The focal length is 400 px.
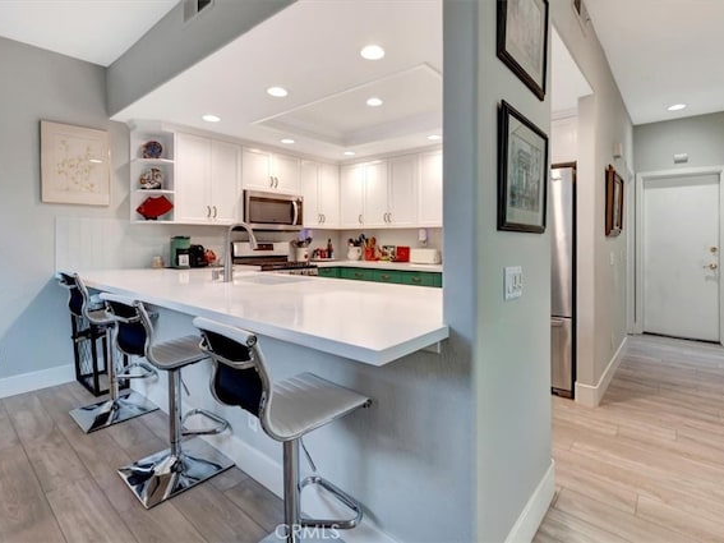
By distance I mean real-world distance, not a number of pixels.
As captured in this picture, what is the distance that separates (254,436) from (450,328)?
4.52 ft

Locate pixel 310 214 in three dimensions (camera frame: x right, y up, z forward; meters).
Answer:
(-0.63, 0.72, 5.03)

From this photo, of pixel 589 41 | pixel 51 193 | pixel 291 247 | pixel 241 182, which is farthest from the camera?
pixel 291 247

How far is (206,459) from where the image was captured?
90.0 inches

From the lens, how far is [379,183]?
16.2 ft

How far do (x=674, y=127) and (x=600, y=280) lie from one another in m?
3.18

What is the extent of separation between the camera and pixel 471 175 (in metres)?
1.20

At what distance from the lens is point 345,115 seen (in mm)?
3877

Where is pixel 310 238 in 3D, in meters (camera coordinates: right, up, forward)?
(-0.67, 0.44, 5.35)

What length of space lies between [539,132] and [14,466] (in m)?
3.17

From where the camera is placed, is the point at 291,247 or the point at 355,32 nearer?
the point at 355,32

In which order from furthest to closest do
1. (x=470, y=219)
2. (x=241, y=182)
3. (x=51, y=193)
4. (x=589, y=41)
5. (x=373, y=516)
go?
(x=241, y=182) > (x=51, y=193) > (x=589, y=41) > (x=373, y=516) > (x=470, y=219)

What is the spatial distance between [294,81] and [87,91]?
2.14 m

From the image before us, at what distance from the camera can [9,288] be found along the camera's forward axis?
3300 millimetres

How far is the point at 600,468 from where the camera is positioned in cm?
216

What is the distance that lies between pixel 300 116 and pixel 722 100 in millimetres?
4464

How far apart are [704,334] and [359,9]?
18.2ft

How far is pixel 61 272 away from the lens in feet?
10.8

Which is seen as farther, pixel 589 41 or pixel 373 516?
pixel 589 41

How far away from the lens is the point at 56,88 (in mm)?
3458

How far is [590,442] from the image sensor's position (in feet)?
7.98

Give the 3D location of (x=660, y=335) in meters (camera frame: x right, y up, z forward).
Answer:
(3.93, -0.84, 5.15)
